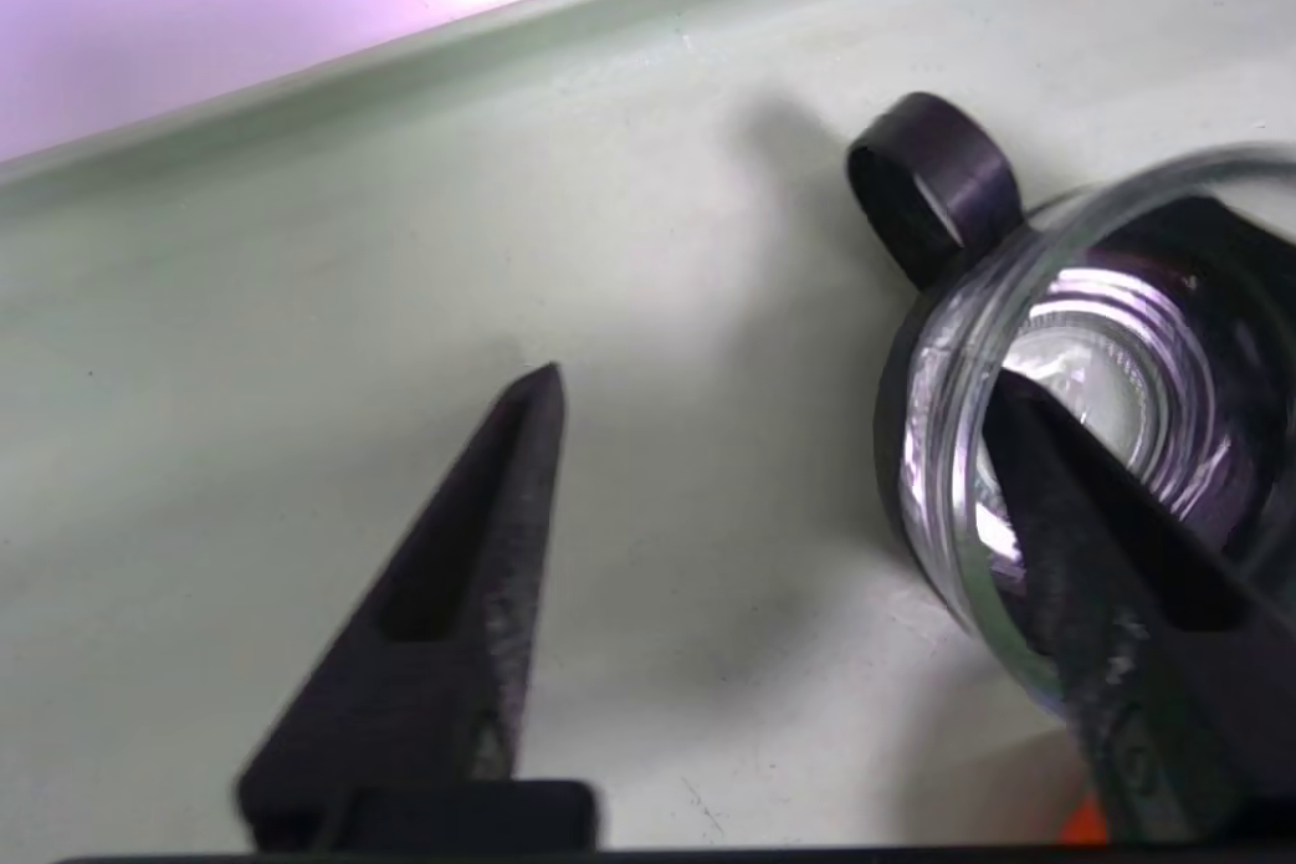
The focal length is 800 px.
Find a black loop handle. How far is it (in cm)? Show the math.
Pixel: (932, 178)
Edges: (873, 227), (992, 141)
Span in pixels = sqrt((992 - 873)^2 + (227 - 141)^2) = 147 px
True span ≈ 2.4 cm
Distance from the camera = focal length * true span / span in pixels = 800 * 2.4 / 147 = 13.1 cm
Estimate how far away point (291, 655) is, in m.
0.145
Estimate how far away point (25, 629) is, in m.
0.141
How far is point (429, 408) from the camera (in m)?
0.142
